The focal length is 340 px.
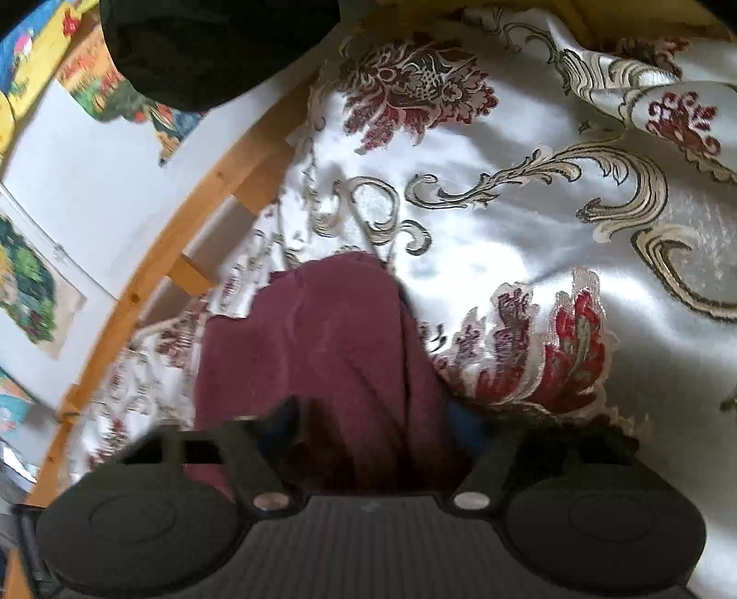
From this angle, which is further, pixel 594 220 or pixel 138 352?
pixel 138 352

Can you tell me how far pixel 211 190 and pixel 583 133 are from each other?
1.673 feet

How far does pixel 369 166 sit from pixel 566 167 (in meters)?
0.16

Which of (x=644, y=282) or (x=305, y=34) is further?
(x=305, y=34)

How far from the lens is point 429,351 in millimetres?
163

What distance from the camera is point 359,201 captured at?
264 mm

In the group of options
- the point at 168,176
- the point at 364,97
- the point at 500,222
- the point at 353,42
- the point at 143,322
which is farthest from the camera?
the point at 143,322

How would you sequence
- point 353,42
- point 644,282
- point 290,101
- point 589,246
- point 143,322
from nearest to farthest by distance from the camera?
point 644,282 → point 589,246 → point 353,42 → point 290,101 → point 143,322

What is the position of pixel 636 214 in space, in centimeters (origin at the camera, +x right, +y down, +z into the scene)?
(10.6, -4.2, 10.0)

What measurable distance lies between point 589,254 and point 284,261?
0.30 metres

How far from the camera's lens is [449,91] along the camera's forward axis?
229 mm

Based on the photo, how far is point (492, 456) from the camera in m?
0.07

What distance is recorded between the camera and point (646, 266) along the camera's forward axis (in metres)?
0.08

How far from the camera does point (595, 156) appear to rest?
138 millimetres

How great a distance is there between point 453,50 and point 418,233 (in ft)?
0.63

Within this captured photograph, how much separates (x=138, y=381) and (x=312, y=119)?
0.53m

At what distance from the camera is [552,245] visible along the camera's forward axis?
128 mm

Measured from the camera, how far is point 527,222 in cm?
15.0

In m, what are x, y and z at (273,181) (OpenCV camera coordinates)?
(-0.154, -0.218, 0.495)

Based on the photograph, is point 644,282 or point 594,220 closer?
point 644,282

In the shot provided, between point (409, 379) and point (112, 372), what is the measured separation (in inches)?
26.41

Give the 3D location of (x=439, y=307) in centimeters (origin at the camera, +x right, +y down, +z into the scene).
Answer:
(3.5, -0.6, 17.3)

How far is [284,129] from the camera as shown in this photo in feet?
1.50
